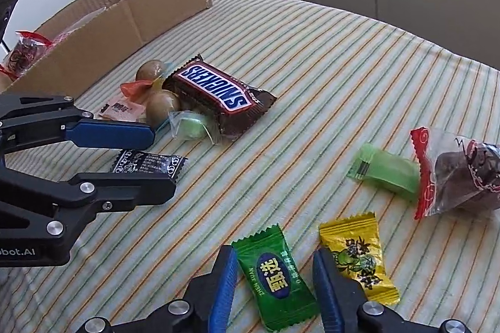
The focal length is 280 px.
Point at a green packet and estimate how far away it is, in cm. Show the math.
Location: (286, 302)
Opposite edges: (252, 288), (297, 269)
Apparent size = sqrt((297 - 252)^2 + (288 - 269)^2) = 49 px
Actual size ≈ 2.1 cm
Distance = focal length * actual size / apparent size = 280 * 2.1 / 49 = 12.0 cm
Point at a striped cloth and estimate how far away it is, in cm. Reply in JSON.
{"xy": [271, 43], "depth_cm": 21.4}
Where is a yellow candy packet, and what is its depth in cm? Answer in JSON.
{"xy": [352, 240], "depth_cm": 12.2}
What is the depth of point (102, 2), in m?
0.284
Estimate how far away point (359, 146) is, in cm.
15.4
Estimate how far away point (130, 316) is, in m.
0.116
